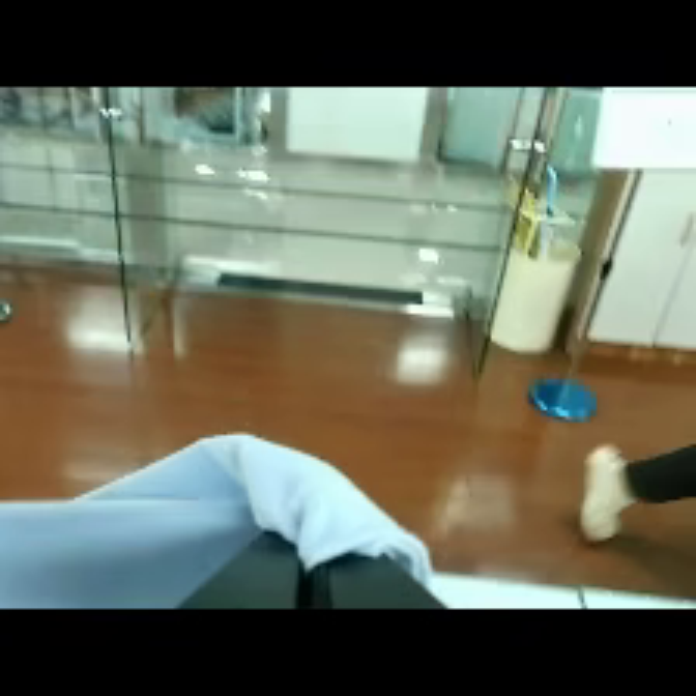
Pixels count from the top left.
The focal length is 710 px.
- distance from camera to pixel <492, 138>: 5 feet
- d(pixel <256, 268>, pixel <585, 166>): 3 feet
- pixel <622, 340> to pixel <492, 138> dist: 2 feet
- pixel <545, 187> z-depth: 5 feet
- distance camera to pixel <256, 268>: 7 feet
- range pixel <545, 187> to pixel <293, 160>: 2 feet
- pixel <585, 166> camera depth: 5 feet
